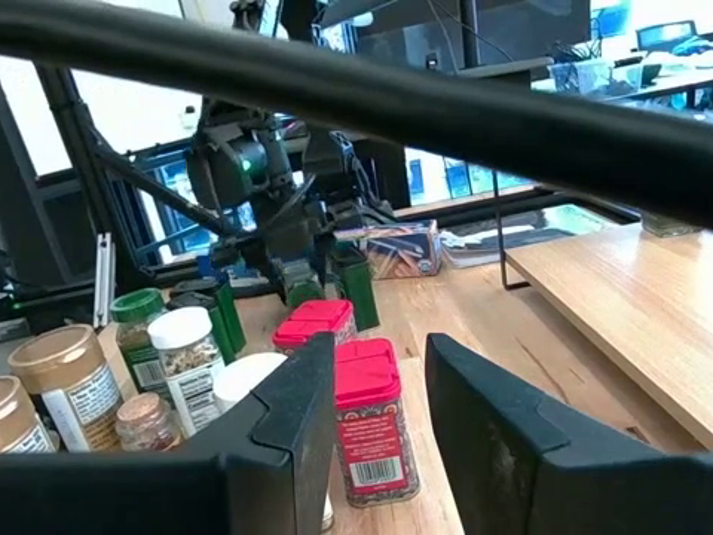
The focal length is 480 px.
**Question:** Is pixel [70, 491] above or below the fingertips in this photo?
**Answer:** Below.

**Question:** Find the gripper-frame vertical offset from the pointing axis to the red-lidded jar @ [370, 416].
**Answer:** 117 millimeters down.

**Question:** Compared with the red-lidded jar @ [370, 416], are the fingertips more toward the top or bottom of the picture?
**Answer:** Top.

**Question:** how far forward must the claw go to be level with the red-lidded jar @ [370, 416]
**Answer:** 130 millimeters.

